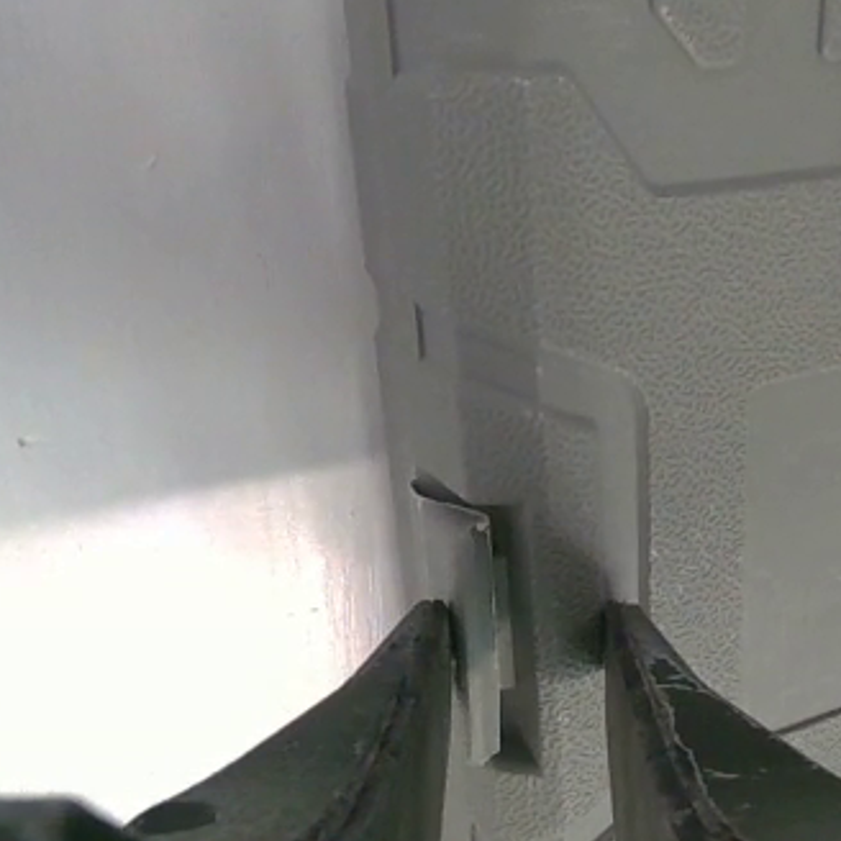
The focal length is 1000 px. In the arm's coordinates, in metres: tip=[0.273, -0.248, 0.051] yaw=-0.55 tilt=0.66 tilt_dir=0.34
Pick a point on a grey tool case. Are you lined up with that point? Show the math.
Grey tool case: pixel (729, 165)
Spot straight below the gripper: (526, 631)
Offset right in the picture ≈ 0.027 m
Offset up in the picture ≈ 0.065 m
Picture right, in the arm's axes = (cos(yaw), sin(yaw)) = (cos(-0.55), sin(-0.55)) = (0.853, -0.523)
Picture up, in the arm's axes = (-sin(yaw), cos(yaw)) = (0.523, 0.853)
Move = offset right × picture right + offset up × picture up = 0.027 × (0.853, -0.523) + 0.065 × (0.523, 0.853) = (0.057, 0.041) m
Target = tip + move = (0.273, -0.248) + (0.057, 0.041) = (0.330, -0.207) m
Length of the move = √(0.057² + 0.041²) = 0.070 m
Lined up (within 0.02 m)? 0.070 ≥ 0.02, so no
